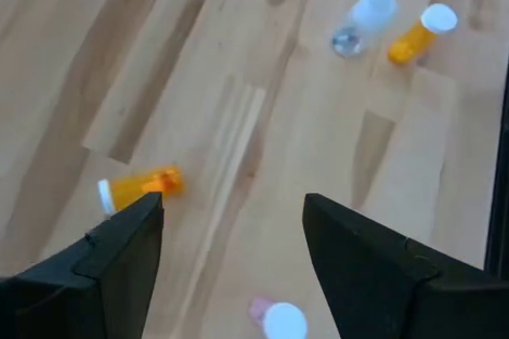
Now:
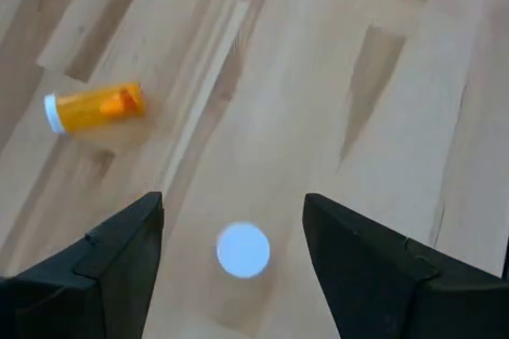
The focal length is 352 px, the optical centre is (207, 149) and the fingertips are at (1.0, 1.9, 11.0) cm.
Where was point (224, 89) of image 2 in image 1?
[249, 168]
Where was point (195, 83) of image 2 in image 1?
[223, 163]
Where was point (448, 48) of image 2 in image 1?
[429, 132]
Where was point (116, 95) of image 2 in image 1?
[159, 180]
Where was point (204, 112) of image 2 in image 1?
[232, 189]
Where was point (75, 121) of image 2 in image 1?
[123, 202]
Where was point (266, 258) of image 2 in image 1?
[304, 331]
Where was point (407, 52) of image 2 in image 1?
[396, 135]
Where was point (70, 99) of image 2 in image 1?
[118, 182]
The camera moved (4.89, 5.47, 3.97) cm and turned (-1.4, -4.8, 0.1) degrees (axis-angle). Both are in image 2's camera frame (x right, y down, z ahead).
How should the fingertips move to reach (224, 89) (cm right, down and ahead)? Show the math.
Same point in image 1: (249, 168)
Lens distortion: small
With the camera's turn undone = (249, 168) rotated by (1.4, 4.8, -0.1) degrees = (279, 159)
Parallax in y = 159 - 89 = 70 px
Pixels from centre = 159 - 149 = 10 px
Depth = (focal length × move down - pixels from centre × move ahead) / parallax = (352 × 5.47 - 10 × 3.97) / 70 = (1925.44 - 39.7) / 70 = 1885.74 / 70 = 26.9 cm
Right of the camera = (x - centre x) × depth / focal length = (224 - 207) × 26.9 / 352 = 1.3 cm
Down from the camera = (y - centre y) × depth / focal length = (89 - 149) × 26.9 / 352 = -4.6 cm
Offset = (right, down, depth) - fingertips = (1.3, -4.6, 26.9) - (1.0, 1.9, 11.0) = (0.3, -6.5, 15.9) cm
Between the fingers? no
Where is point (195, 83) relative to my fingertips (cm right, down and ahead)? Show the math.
Same point in image 1: (223, 163)
Lens distortion: small
With the camera's turn undone = (223, 163) rotated by (1.4, 4.8, -0.1) degrees = (253, 154)
Parallax in y = 154 - 83 = 71 px
Pixels from centre = 154 - 149 = 5 px
Depth = (focal length × move down - pixels from centre × move ahead) / parallax = (352 × 5.47 - 5 × 3.97) / 71 = (1925.44 - 19.85) / 71 = 1905.59 / 71 = 26.8 cm
Right of the camera = (x - centre x) × depth / focal length = (195 - 207) × 26.8 / 352 = -0.9 cm
Down from the camera = (y - centre y) × depth / focal length = (83 - 149) × 26.8 / 352 = -5.0 cm
Offset = (right, down, depth) - fingertips = (-0.9, -5.0, 26.8) - (1.0, 1.9, 11.0) = (-1.9, -6.9, 15.8) cm
Between the fingers? no
